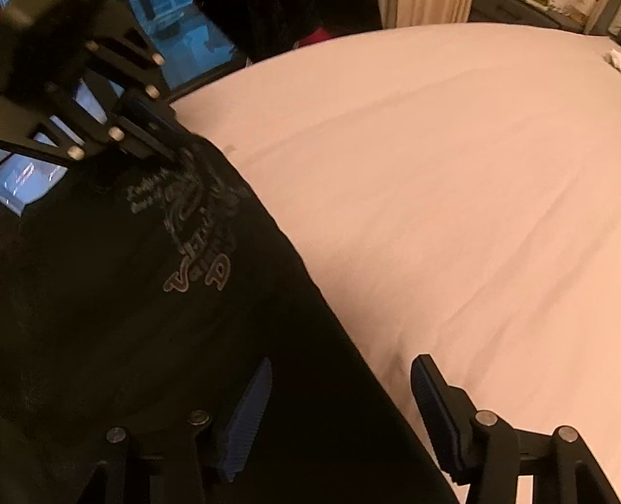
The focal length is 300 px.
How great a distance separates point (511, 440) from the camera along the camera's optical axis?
2.02 inches

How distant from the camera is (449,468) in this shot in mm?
55

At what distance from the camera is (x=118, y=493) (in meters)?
0.040

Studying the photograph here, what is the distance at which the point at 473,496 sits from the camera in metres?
0.040

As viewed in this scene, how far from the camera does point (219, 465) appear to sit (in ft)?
0.183

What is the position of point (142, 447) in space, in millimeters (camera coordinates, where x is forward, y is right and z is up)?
(57, -46, -48)

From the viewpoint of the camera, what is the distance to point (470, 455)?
5.3cm

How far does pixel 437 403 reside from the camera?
0.246 ft

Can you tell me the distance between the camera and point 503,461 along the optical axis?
45mm

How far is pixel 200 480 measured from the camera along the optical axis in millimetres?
47
